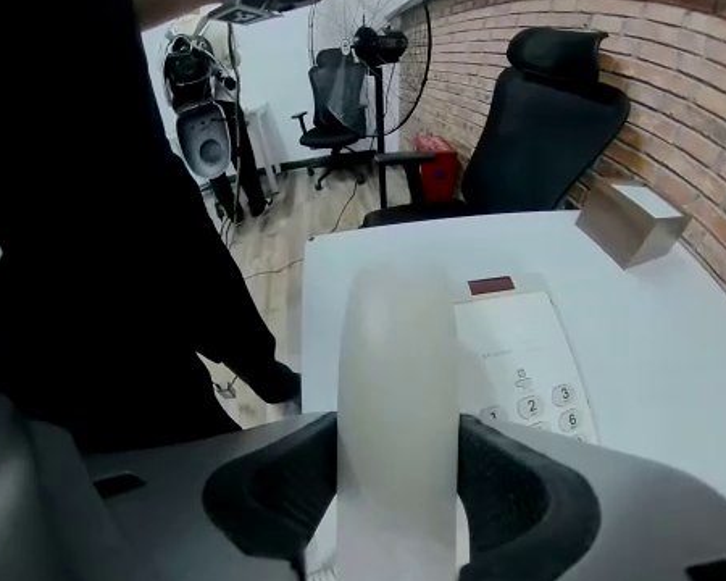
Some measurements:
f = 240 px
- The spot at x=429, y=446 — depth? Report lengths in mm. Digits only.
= 78
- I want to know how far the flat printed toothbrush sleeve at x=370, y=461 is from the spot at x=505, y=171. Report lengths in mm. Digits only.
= Not found.
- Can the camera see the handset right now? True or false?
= True.
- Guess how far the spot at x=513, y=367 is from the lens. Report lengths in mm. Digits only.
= 150
